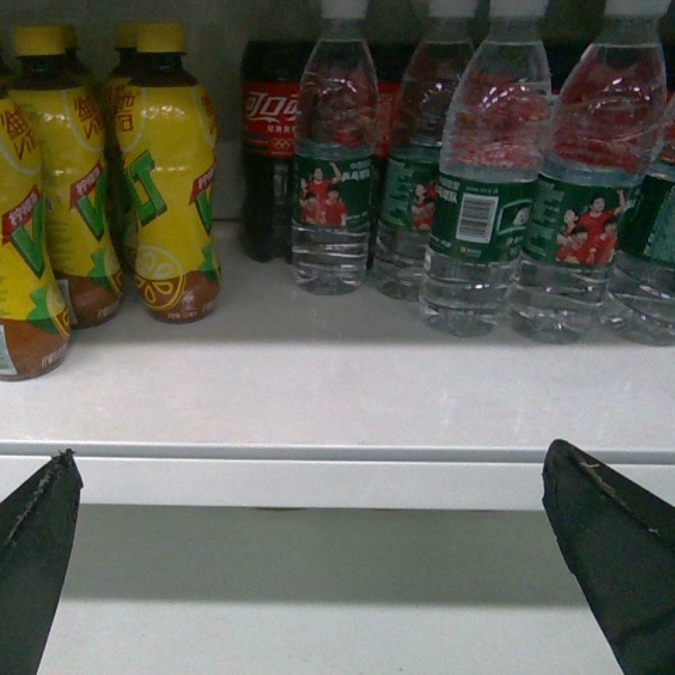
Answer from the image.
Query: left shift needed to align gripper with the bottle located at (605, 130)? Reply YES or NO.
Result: NO.
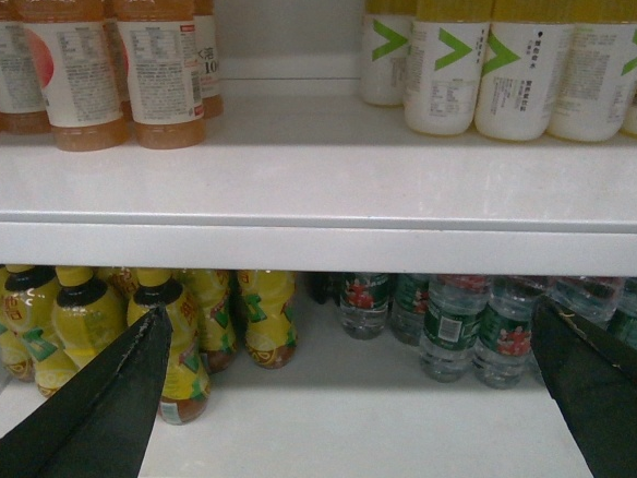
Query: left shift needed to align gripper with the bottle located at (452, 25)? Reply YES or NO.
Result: NO.
